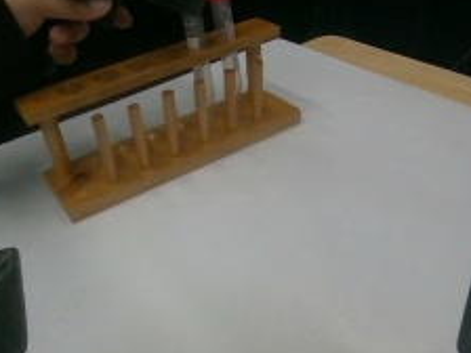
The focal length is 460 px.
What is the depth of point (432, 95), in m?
0.458
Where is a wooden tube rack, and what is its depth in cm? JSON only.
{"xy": [131, 164], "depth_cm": 39.6}
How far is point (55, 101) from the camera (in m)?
0.346
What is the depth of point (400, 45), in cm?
141.3
